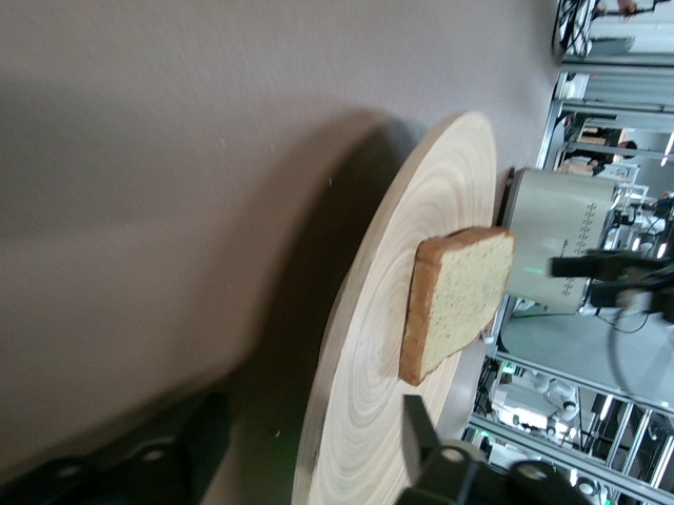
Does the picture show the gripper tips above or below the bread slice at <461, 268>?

below

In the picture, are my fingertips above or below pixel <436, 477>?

above

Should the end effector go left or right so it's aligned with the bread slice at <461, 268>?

right

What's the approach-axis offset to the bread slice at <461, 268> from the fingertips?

0.135 metres

